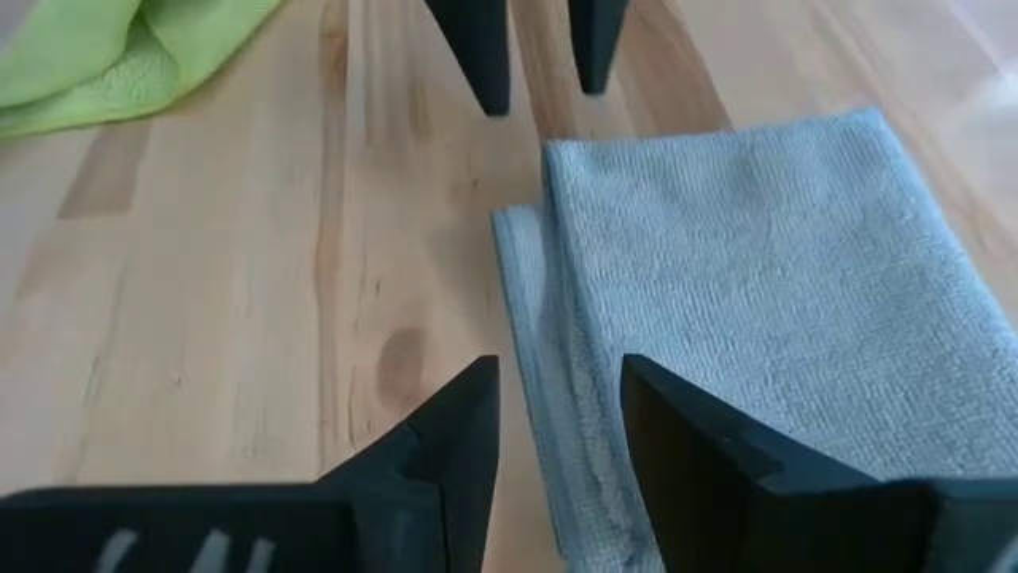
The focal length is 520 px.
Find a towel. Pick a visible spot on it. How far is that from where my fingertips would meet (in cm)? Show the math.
Where the fingertips would meet: pixel (566, 375), depth ≈ 10.9 cm
Towel: pixel (743, 255), depth ≈ 19.0 cm
Forward = object depth - fingertip depth = 19.0 - 10.9 = 8.1 cm
Right of the fingertips ≈ 7.3 cm
Down from the fingertips ≈ -3.0 cm
Total distance = sqrt(forward^2 + right^2 + down^2) = sqrt(8.1^2 + 7.3^2 + (-3.0)^2) = 11.3 cm
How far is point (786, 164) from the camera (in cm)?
20.7
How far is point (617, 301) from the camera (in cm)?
18.8
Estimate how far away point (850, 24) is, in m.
0.261
